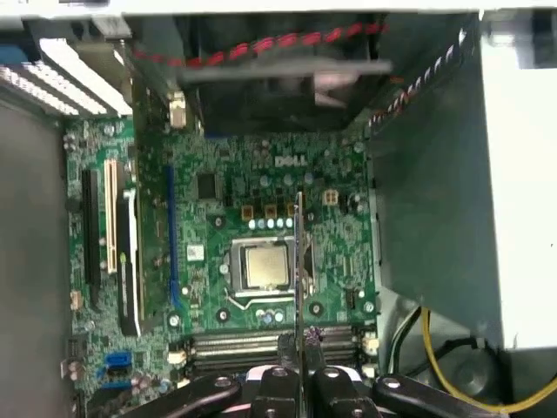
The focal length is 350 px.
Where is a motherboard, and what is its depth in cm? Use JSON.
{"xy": [183, 243], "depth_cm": 27.8}
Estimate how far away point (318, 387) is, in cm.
9.9
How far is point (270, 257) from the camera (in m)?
0.275
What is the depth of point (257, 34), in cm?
14.1
